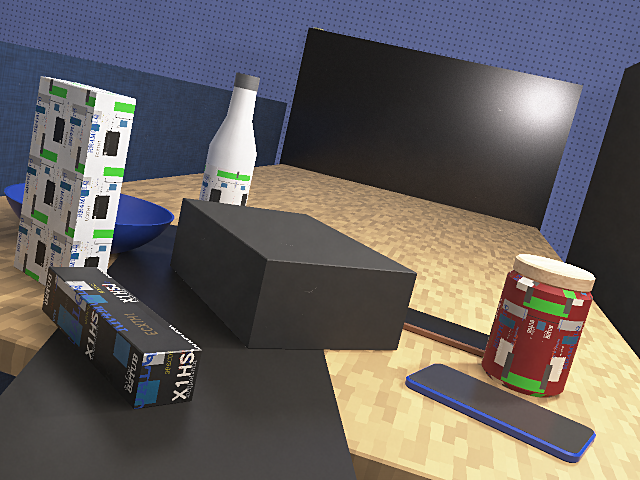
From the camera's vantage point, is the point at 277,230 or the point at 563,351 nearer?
the point at 563,351

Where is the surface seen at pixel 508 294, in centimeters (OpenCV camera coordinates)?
(17.9, 5.2, 63.1)

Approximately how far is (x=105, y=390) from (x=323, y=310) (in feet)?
0.711

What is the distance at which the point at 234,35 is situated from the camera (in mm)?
3663

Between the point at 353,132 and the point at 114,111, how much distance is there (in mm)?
1693

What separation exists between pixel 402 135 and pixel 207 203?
1526 millimetres

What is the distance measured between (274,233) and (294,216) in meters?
0.129

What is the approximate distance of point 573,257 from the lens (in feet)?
6.704

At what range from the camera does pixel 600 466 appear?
1.671ft

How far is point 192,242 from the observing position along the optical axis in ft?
2.332

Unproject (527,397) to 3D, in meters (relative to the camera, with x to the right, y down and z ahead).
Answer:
(0.193, 0.146, 0.619)

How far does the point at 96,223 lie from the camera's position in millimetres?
595

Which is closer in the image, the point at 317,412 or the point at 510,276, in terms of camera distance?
the point at 317,412

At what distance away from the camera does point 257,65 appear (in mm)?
3662

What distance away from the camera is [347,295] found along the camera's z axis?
60.9cm

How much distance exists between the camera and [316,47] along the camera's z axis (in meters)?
2.212

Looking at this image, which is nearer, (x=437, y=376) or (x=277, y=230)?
(x=437, y=376)
